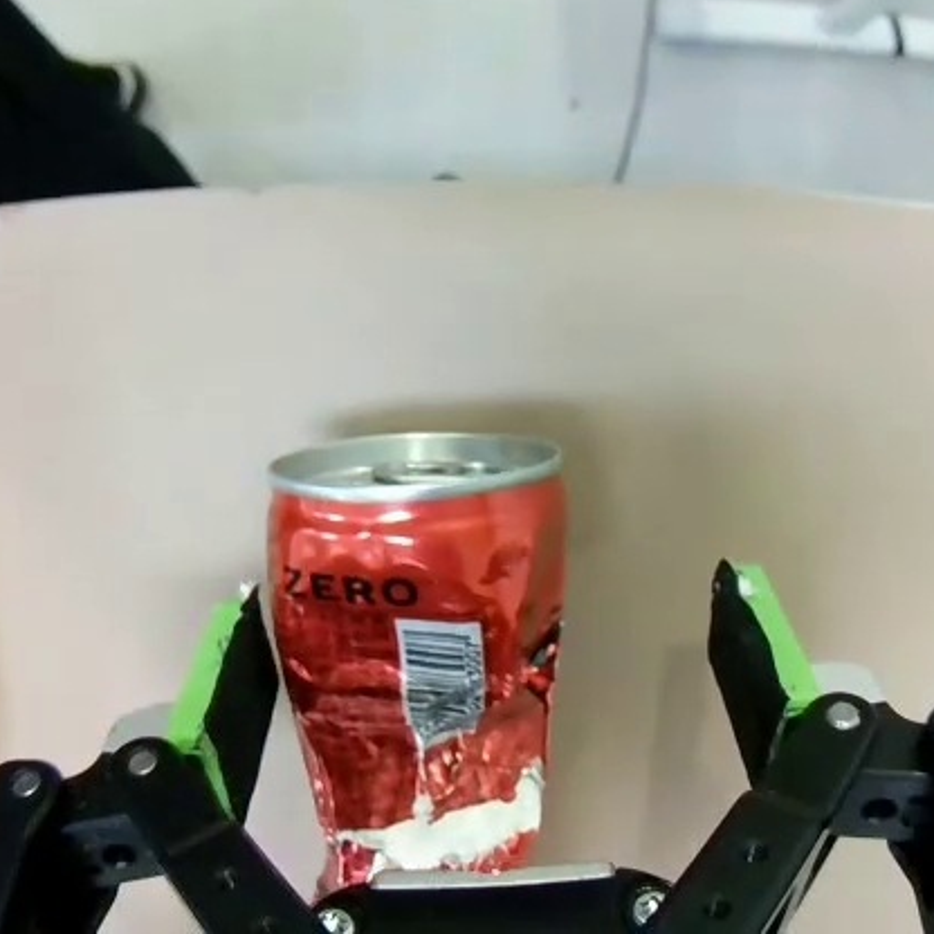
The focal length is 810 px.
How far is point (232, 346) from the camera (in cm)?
16.0
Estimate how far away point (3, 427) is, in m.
0.163
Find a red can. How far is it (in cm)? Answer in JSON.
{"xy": [414, 690], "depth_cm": 12.6}
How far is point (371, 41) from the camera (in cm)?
106.5
